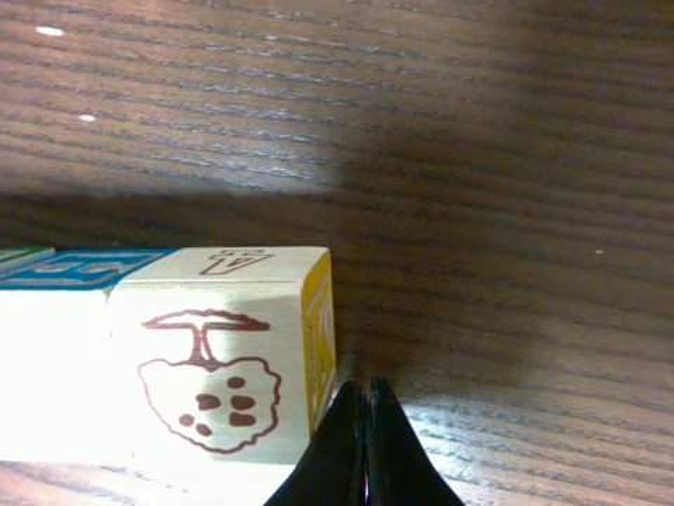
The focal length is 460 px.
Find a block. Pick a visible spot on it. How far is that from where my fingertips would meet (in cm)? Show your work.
Where the fingertips would meet: pixel (354, 418), depth ≈ 9.5 cm
Block: pixel (223, 323), depth ≈ 7.0 cm
Ahead = object depth − fingertip depth = 7.0 − 9.5 = -2.5 cm
Right of the fingertips ≈ -2.0 cm
Down from the fingertips ≈ -2.4 cm
Straight-line distance = √(ahead² + right² + down²) = √((-2.5)² + (-2.0)² + (-2.4)²) = 4.0 cm
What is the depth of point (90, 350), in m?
0.072
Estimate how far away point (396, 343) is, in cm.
9.6
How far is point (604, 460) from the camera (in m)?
0.097
